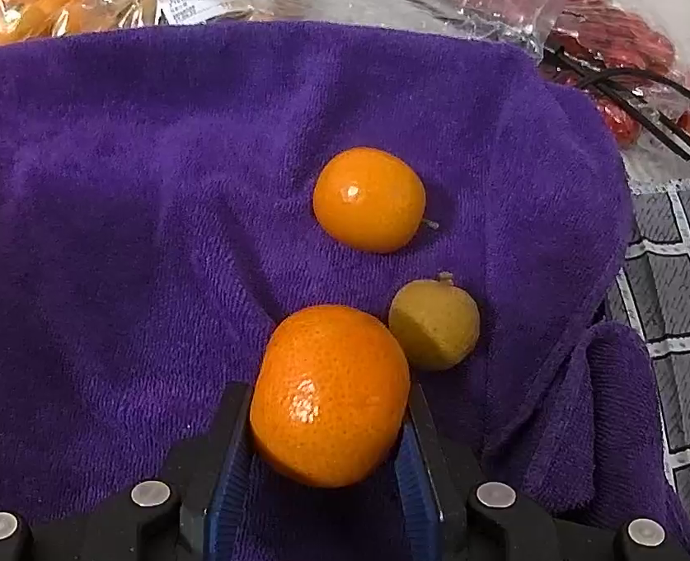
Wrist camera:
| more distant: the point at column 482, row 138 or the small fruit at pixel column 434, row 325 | point at column 482, row 138 |
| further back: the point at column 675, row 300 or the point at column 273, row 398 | point at column 675, row 300 |
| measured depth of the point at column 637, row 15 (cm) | 22.1 |
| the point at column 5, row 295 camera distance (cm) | 14.3 |
